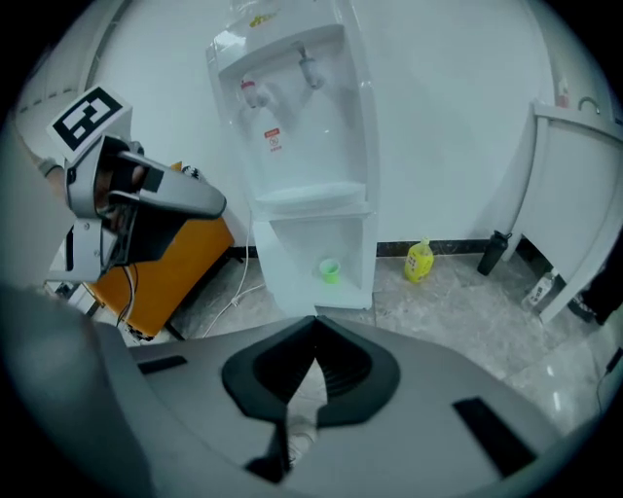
Estimate the camera's range to the green cup near x=329, y=269. I need it in inches. Answer in a sentence.
The image puts the green cup near x=329, y=269 at a depth of 21.4 inches.
What depth does the camera see the point at x=341, y=278 at, in inches? Answer in a sentence.
The image puts the point at x=341, y=278 at a depth of 22.5 inches.
If you measured straight from the point at x=288, y=217 to the green cup near x=329, y=269 with a ruler, what would you get, in inches? Answer in a sentence.
The green cup near x=329, y=269 lies at a distance from the point at x=288, y=217 of about 11.3 inches.
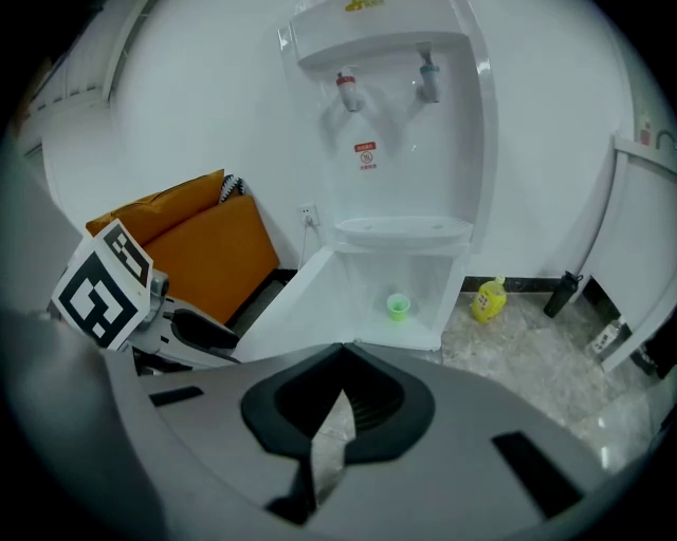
Estimate the camera's range to the yellow bottle near x=488, y=299. I need it in inches. Answer in a sentence.
The image puts the yellow bottle near x=488, y=299 at a depth of 17.8 inches.
What depth does the camera see the small green cup near x=398, y=308 at, in inches? Answer in a sentence.
The image puts the small green cup near x=398, y=308 at a depth of 19.9 inches.
If you measured straight from the yellow bottle near x=488, y=299 to the small green cup near x=398, y=308 with a ruler, what would you get, in inches? Answer in a sentence.
The small green cup near x=398, y=308 lies at a distance from the yellow bottle near x=488, y=299 of about 13.5 inches.
